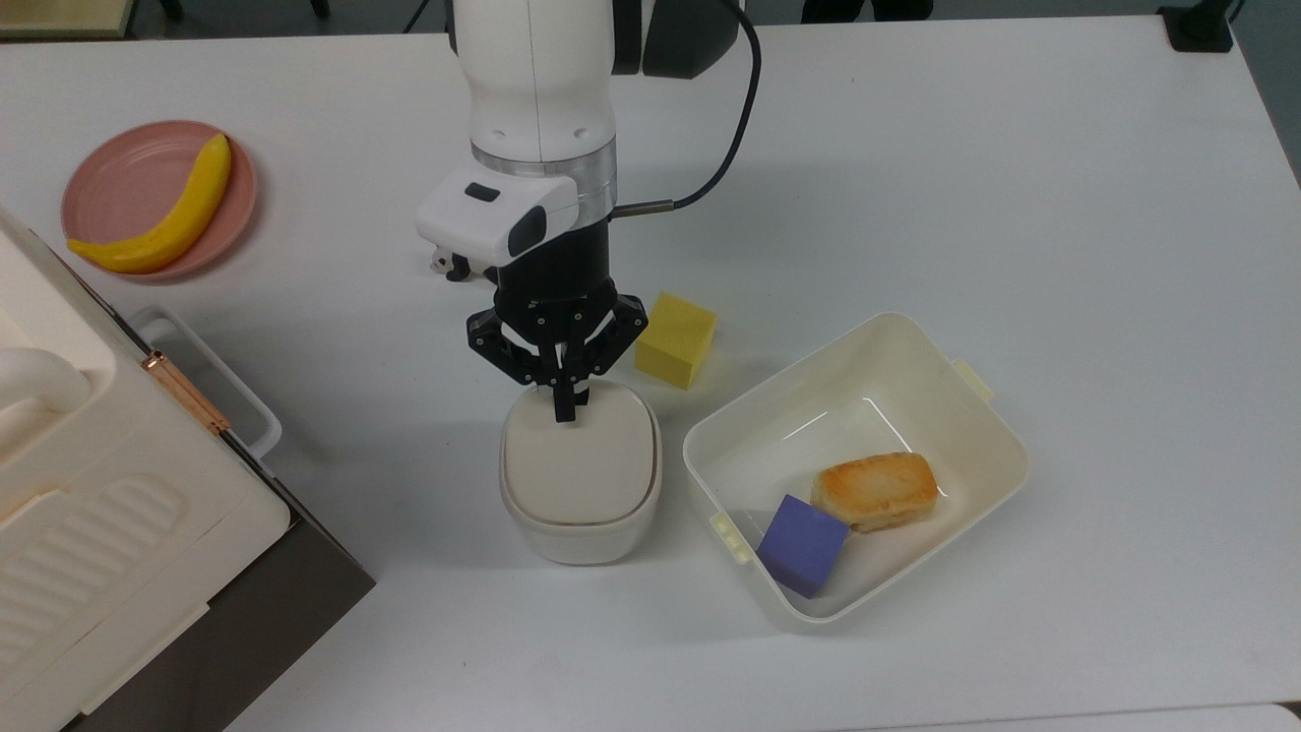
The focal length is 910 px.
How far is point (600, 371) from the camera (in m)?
0.653
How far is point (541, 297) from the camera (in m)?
0.576
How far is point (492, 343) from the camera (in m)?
0.620
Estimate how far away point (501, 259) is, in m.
0.503
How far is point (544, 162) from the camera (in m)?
0.511
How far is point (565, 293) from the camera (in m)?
0.576
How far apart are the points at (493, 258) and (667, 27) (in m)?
0.181
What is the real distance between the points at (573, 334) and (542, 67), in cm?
20.1
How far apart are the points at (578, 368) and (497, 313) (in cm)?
7.5
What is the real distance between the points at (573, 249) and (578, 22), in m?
0.139
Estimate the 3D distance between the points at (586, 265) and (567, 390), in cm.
12.3
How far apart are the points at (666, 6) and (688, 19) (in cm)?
1.6
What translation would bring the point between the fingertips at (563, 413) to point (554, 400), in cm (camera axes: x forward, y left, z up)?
-1.9, 0.5, 1.1
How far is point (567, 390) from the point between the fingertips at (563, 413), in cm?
3.4
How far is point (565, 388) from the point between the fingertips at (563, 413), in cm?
3.5
